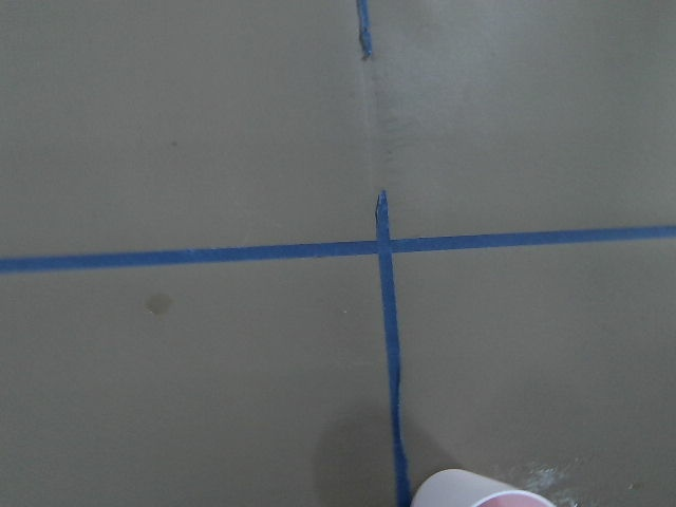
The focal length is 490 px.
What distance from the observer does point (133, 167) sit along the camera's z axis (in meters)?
0.360

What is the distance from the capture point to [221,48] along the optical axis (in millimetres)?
384

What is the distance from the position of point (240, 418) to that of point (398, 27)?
1.098 feet

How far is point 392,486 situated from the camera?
0.354m

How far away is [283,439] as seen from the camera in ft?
1.140

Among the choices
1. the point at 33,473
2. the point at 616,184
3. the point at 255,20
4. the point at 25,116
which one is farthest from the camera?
the point at 616,184

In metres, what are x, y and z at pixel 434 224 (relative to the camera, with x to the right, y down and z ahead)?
(0.076, -0.025, 0.389)

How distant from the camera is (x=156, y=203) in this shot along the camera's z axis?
0.359m

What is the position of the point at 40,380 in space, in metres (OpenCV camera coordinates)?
(-0.200, 0.084, 0.330)

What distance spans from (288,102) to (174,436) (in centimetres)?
26.0

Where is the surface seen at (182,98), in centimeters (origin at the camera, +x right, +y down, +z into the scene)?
(-11.9, -12.0, 37.3)

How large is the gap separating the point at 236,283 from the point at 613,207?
31.9cm

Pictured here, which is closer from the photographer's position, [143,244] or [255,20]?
[143,244]

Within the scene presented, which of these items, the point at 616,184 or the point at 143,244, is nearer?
the point at 143,244

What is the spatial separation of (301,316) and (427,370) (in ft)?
0.339

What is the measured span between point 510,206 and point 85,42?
1.161 feet

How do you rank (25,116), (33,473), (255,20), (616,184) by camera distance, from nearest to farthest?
(33,473), (25,116), (255,20), (616,184)

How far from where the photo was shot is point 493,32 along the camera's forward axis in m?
0.425

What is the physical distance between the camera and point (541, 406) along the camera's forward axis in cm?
38.1

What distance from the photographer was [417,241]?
0.384 m

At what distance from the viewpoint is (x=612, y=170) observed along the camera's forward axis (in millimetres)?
422

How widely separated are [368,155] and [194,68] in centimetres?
14.9
